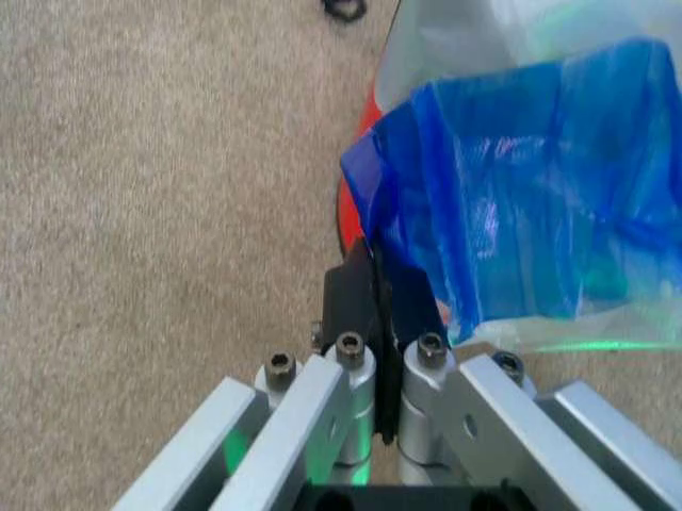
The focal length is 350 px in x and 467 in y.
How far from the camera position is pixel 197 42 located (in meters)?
0.355

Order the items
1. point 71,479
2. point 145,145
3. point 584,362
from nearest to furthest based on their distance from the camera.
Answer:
1. point 71,479
2. point 145,145
3. point 584,362

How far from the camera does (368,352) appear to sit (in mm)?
89

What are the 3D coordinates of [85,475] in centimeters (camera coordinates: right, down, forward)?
(-19.4, 12.5, 26.2)

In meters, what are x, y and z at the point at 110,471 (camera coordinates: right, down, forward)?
(-0.179, 0.124, 0.267)

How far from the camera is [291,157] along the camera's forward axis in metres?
0.362

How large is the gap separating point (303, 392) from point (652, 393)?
52.8cm

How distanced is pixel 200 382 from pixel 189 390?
0.033 ft

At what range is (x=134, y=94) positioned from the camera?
328 mm

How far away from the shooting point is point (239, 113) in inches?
13.93

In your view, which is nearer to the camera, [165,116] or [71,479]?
[71,479]

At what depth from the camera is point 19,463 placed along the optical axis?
25.2 centimetres

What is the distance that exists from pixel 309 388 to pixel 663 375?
1.791ft

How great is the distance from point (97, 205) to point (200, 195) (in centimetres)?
8.6

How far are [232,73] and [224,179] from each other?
89 millimetres

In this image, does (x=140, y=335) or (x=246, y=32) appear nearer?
(x=140, y=335)

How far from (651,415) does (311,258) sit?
0.428 meters

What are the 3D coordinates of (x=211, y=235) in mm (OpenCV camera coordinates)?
(-121, -16, 325)

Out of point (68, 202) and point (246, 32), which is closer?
point (68, 202)

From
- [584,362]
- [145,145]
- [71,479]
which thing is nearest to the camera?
[71,479]

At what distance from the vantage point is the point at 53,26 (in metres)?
0.319

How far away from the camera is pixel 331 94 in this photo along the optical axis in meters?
0.388

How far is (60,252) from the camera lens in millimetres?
287
